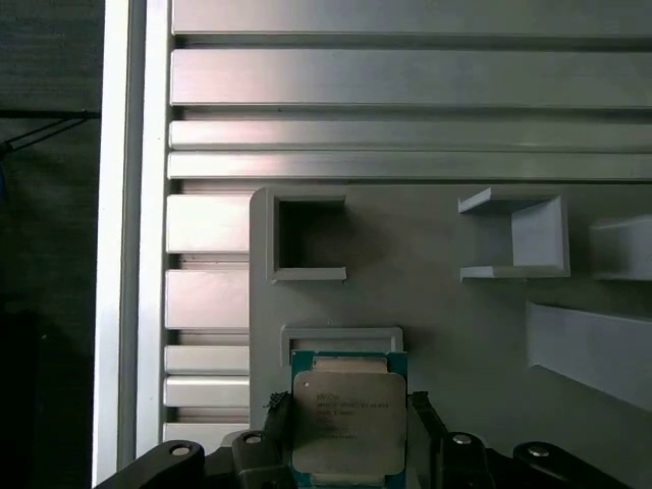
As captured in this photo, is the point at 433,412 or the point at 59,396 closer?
the point at 433,412

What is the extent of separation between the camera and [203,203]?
0.702 feet

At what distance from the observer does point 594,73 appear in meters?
0.217

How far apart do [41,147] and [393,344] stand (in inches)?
48.33

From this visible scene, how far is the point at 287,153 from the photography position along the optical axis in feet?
0.707

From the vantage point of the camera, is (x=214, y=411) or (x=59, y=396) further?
(x=59, y=396)

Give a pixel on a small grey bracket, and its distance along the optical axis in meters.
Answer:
(341, 337), 0.192 meters

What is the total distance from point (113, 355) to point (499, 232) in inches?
8.26

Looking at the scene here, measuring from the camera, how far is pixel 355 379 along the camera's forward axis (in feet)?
0.494

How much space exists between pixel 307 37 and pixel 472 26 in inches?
3.55

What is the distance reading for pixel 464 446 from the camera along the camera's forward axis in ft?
0.351

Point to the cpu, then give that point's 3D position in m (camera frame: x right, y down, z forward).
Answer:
[348,426], at (0.009, 0.066, 0.149)

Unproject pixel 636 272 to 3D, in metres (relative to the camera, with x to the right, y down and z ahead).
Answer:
(0.141, 0.011, 0.180)

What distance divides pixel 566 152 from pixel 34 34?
4.563ft

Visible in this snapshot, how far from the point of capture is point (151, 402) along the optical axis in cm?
20.9

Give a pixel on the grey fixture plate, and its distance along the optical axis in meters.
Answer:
(469, 337), 0.204 meters

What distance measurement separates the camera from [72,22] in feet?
3.607

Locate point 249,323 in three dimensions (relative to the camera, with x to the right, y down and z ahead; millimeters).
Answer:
(-39, 39, 210)

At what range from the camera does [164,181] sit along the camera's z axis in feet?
0.705

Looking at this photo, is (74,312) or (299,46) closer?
(299,46)
